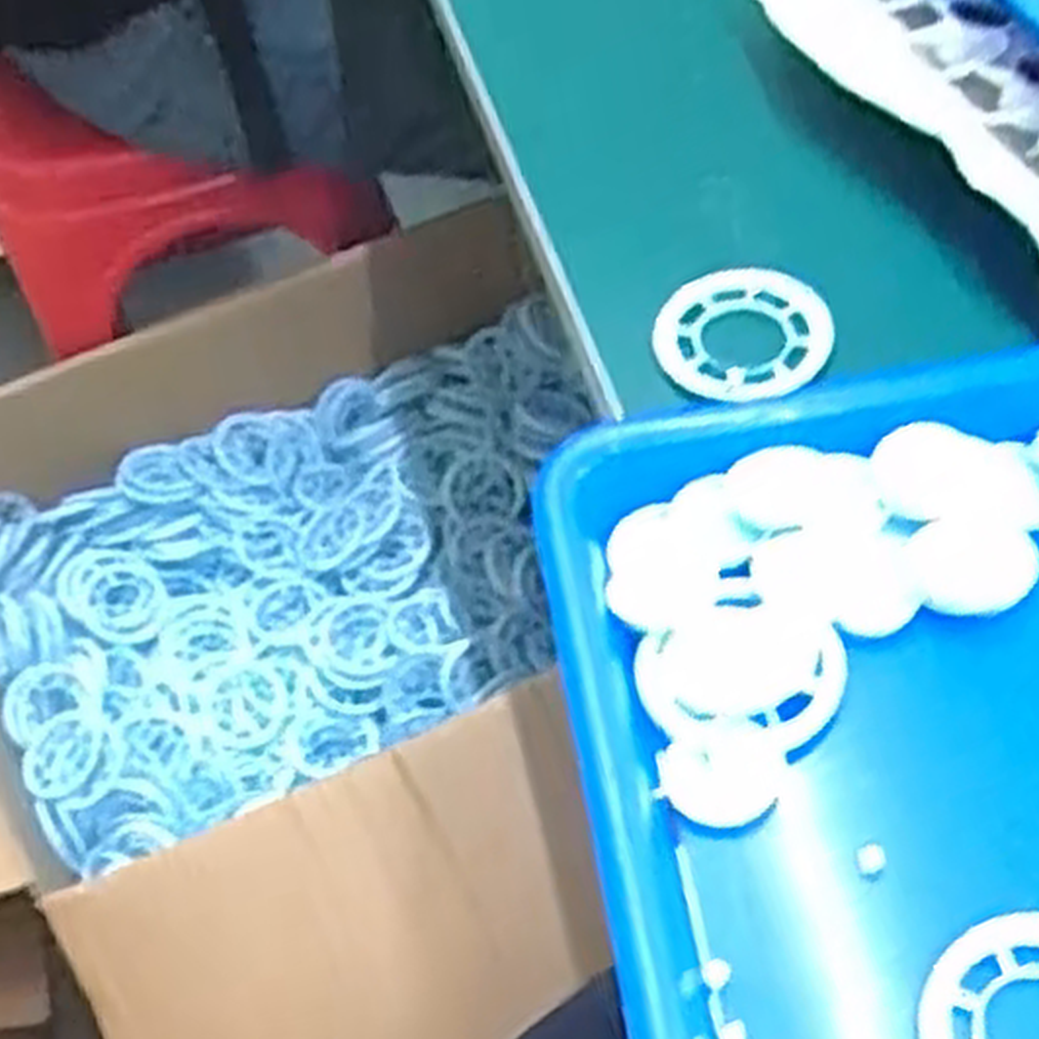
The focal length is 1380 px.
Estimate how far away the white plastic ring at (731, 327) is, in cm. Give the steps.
Edge pixels: (650, 335), (835, 335)
Physical size ≈ 6.3 cm
Size in the image = 835 - 650 = 185 px
Depth = focal length × physical size / size in the image = 1380 × 6.3 / 185 = 47.0 cm
